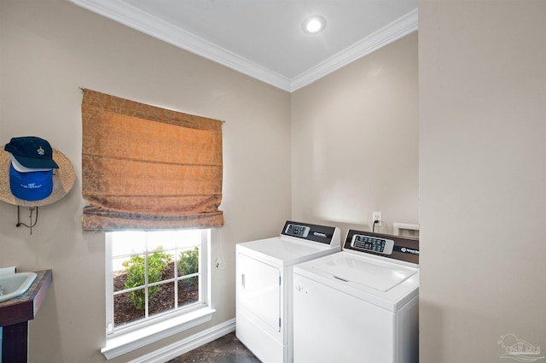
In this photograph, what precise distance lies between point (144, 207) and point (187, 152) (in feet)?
1.83

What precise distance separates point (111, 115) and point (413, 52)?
91.7 inches

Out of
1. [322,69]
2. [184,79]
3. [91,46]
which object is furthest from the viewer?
[322,69]

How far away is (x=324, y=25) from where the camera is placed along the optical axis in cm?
191

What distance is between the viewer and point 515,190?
0.92 meters

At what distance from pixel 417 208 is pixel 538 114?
106cm

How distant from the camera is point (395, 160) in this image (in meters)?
1.98

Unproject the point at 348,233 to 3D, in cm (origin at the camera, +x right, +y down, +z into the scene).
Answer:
(66, 45, 206)

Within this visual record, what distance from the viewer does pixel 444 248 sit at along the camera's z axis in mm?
1094

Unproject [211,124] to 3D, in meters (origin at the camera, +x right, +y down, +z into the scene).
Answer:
(-0.57, -0.53, 2.18)

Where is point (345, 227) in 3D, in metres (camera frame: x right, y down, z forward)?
(0.71, 0.45, 2.32)

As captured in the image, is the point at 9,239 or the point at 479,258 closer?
the point at 479,258

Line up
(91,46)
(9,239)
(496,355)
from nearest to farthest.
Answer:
1. (496,355)
2. (9,239)
3. (91,46)

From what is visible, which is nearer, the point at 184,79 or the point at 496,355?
the point at 496,355

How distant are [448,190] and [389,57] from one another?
1433 millimetres

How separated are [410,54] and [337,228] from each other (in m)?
1.54

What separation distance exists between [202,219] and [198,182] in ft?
1.06

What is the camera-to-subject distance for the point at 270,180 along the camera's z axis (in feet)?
8.73

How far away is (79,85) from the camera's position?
5.22 ft

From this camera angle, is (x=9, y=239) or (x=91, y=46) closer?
(x=9, y=239)

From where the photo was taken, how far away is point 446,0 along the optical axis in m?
1.09

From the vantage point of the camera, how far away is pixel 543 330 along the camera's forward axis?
33.7 inches

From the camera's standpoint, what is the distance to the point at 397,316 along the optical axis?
3.67ft
